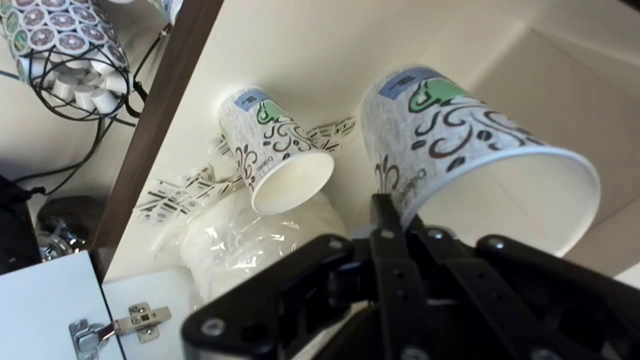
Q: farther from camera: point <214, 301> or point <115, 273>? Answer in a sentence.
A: Comparing how far point <214, 301> and point <115, 273> are from the camera, the farther is point <115, 273>.
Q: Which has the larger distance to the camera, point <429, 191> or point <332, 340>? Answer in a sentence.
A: For point <429, 191> versus point <332, 340>, the deeper object is point <429, 191>.
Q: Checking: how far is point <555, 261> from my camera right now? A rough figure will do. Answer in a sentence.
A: The camera depth at point <555, 261> is 0.11 metres.
